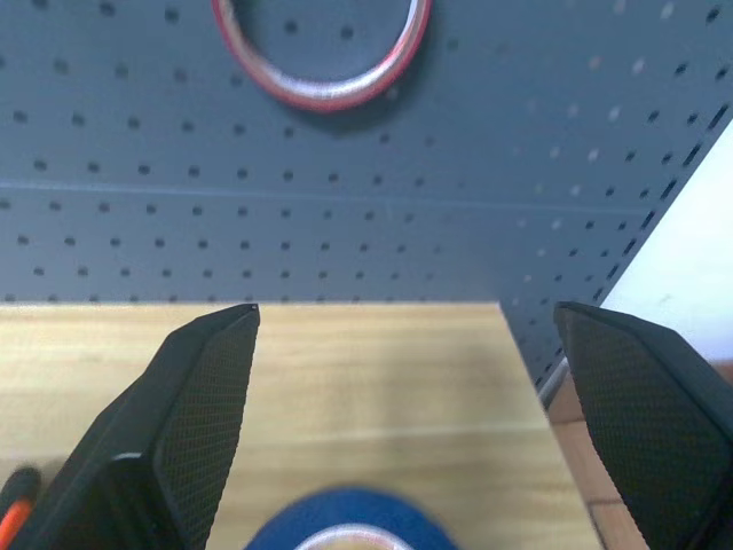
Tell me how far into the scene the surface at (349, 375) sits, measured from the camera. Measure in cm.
27.3
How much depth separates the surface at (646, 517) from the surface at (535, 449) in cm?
17.7
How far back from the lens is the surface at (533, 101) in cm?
22.3
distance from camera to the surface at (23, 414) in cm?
23.7
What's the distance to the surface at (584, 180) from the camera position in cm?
26.1
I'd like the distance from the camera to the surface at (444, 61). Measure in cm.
20.5
